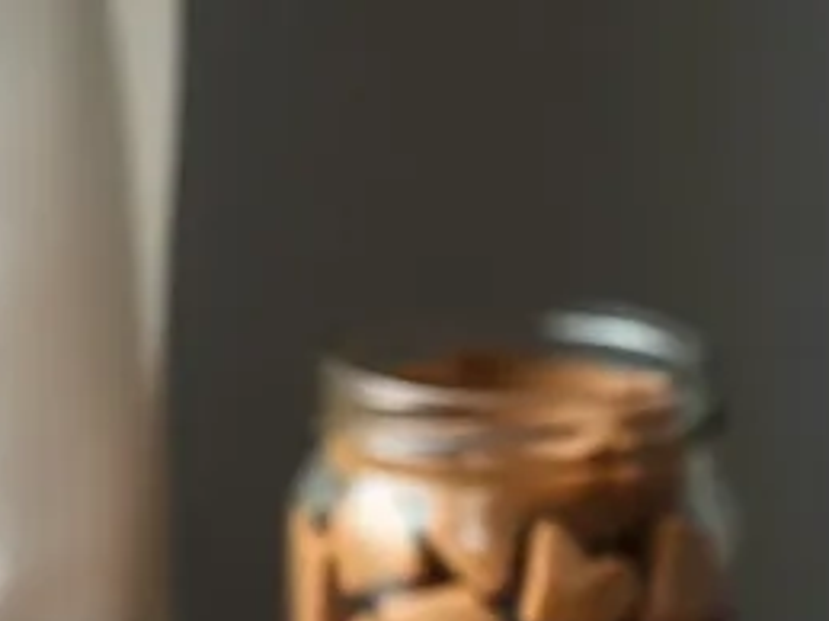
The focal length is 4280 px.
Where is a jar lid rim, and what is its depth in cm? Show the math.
Position in the image: (516, 340)
Edges: (324, 366), (708, 350)
Span in pixels = sqrt((708 - 324)**2 + (366 - 350)**2) = 384 px
True span ~ 7.7 cm
Distance = focal length * true span / span in pixels = 4280 * 7.7 / 384 = 85.8 cm
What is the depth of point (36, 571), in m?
0.835
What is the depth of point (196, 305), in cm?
92.9
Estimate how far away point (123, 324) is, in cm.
83.8
